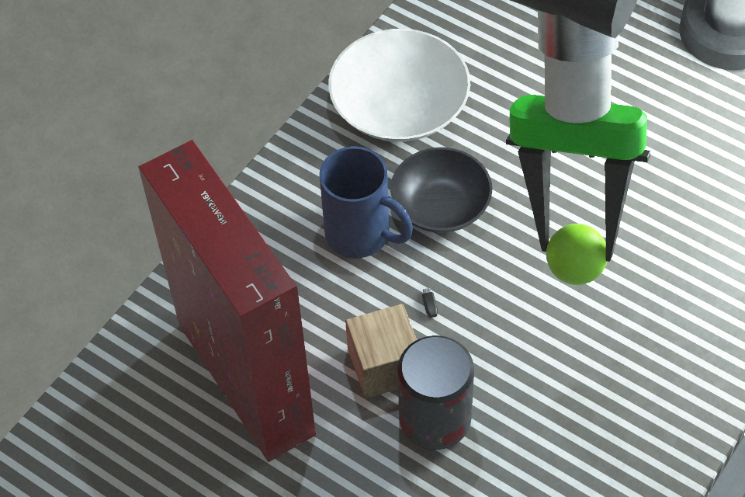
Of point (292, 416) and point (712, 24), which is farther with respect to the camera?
point (712, 24)

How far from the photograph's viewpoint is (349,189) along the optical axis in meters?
1.694

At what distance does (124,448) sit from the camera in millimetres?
1567

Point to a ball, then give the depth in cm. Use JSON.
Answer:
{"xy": [576, 254], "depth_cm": 140.9}

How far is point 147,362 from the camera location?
1.621 meters

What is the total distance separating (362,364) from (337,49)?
1.399 meters

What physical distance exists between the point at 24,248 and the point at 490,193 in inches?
46.76

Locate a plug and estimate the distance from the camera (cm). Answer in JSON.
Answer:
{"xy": [430, 303], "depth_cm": 164.2}

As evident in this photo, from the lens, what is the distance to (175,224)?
4.509 ft

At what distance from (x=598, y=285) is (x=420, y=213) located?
0.699ft

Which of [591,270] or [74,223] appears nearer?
[591,270]

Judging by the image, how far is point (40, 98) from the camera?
2.808 m

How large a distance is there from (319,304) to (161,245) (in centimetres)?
22.4

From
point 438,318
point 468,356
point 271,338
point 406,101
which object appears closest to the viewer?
point 271,338

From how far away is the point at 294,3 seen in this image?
2.918m

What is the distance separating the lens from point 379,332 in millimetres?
1562

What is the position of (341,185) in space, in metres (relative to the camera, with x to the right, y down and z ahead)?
(-0.034, -0.068, 1.683)

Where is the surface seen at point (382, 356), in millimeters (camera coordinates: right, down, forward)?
(11, 108, 1547)

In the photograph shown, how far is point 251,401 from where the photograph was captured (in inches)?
57.90
